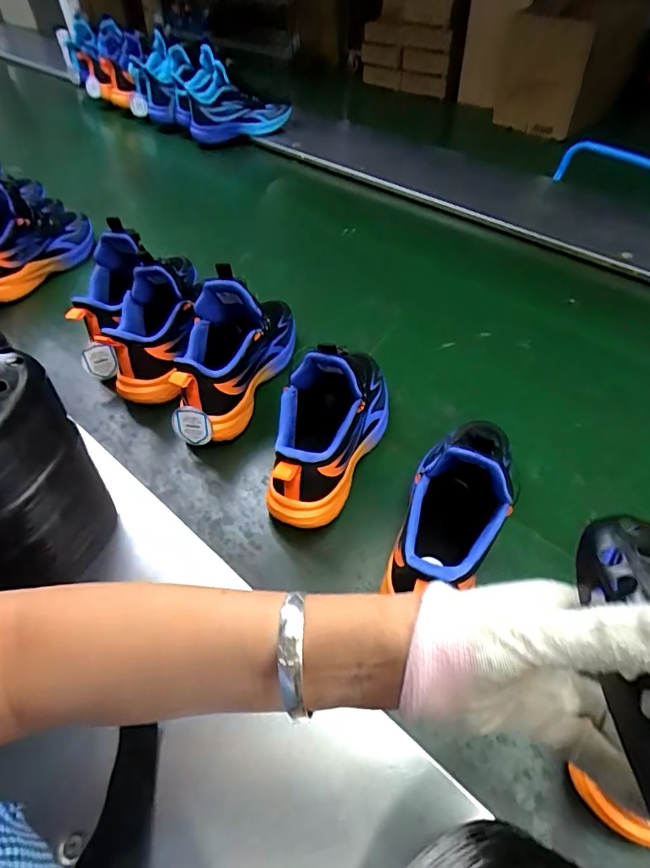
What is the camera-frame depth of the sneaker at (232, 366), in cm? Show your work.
Edges: (283, 302), (189, 446)
Real size parallel to the image plane ≈ 20.7 cm
Apparent size = √((283 - 189)² + (446 - 302)²) = 172 px
Focal length ≈ 500 px
Distance from the camera = focal length · real size / apparent size = 500 · 20.7 / 172 = 60.2 cm
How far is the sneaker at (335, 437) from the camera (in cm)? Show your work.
Edges: (343, 348), (315, 529)
Real size parallel to the image plane ≈ 19.4 cm
Apparent size = √((343 - 315)² + (529 - 348)²) = 183 px
Distance from the camera = focal length · real size / apparent size = 500 · 19.4 / 183 = 53.0 cm
